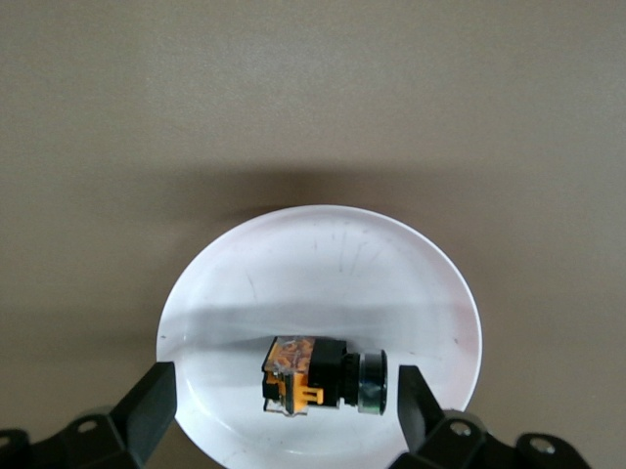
the small white plate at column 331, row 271 sideways correction: Right by 20 mm
Cam view up-or-down from the gripper's centerline for the small white plate: Up
